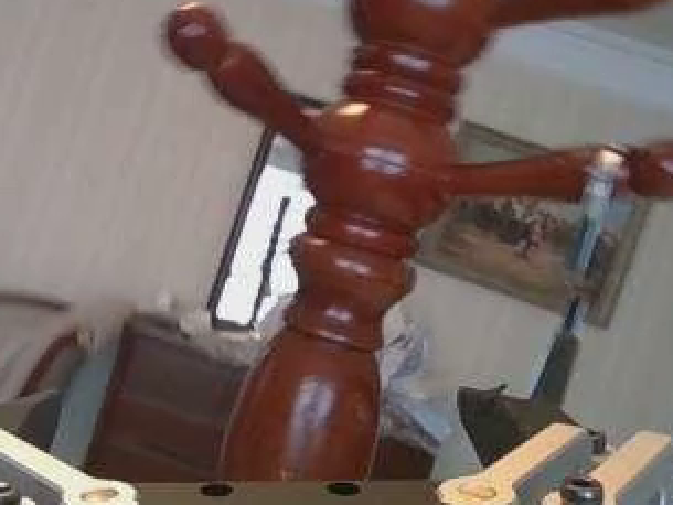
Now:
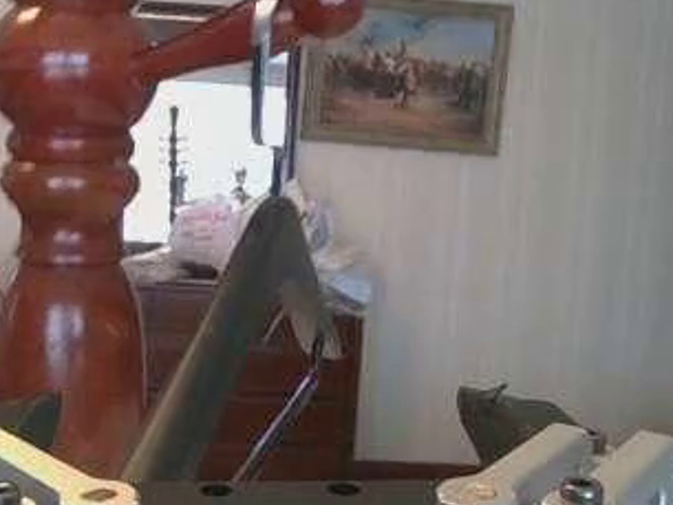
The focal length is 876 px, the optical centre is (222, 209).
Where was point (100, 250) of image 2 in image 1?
[364, 336]
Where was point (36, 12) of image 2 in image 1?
[365, 107]
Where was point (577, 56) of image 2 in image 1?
out of view
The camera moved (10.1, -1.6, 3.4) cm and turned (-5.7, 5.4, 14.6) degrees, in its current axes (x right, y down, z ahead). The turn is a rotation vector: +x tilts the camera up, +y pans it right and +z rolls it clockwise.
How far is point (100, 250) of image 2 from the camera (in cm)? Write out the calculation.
Match in image 1: (364, 336)
Lens distortion: small
Corrected for the turn = (364, 336) rotated by (5.7, -5.4, -14.6) degrees = (296, 219)
Shift in x = 296 − 100 = 196 px
Pixels from centre = 296 − 222 = 74 px
Depth = (focal length × move right − pixels from centre × move ahead) ÷ shift = (876 × 10.1 − 74 × 3.4) ÷ 196 = (8847.6 − 251.6) ÷ 196 = 8596 ÷ 196 = 43.9 cm
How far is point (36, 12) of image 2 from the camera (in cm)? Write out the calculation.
Match in image 1: (365, 107)
Lens distortion: small
Corrected for the turn = (365, 107) rotated by (5.7, -5.4, -14.6) degrees = (242, -3)
Shift in x = 242 − 36 = 206 px
Pixels from centre = 242 − 222 = 20 px
Depth = (focal length × move right − pixels from centre × move ahead) ÷ shift = (876 × 10.1 − 20 × 3.4) ÷ 206 = (8847.6 − 68) ÷ 206 = 8779.6 ÷ 206 = 42.6 cm
